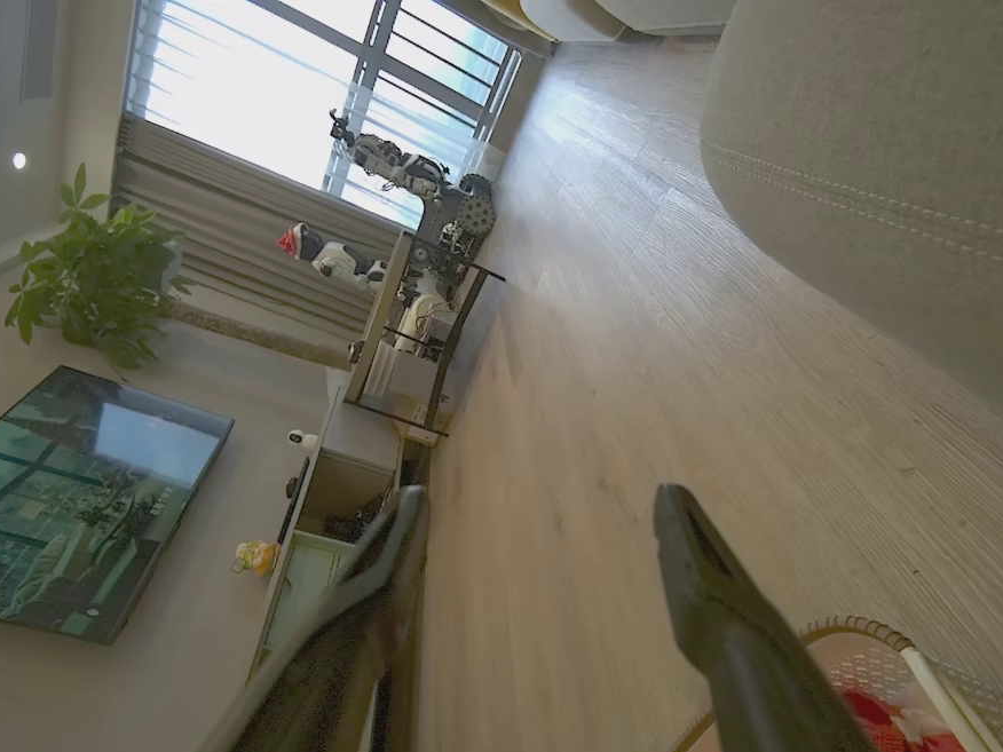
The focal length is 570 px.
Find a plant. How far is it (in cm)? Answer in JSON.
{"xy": [97, 274], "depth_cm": 298.2}
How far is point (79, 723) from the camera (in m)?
1.644
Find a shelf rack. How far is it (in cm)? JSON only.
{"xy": [425, 309], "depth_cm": 310.3}
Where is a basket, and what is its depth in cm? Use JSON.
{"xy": [961, 697], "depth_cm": 34.6}
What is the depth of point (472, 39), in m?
3.337
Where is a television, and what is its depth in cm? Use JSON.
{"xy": [34, 504], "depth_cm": 210.3}
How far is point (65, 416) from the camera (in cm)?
247.2
